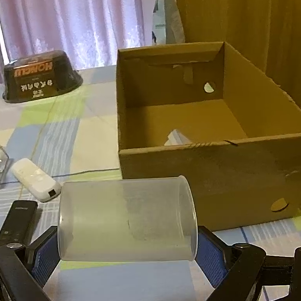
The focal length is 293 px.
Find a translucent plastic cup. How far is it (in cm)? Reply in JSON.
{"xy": [127, 220], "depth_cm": 12.9}
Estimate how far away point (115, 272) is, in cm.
30.6
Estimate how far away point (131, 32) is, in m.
1.503
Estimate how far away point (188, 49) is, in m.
0.515
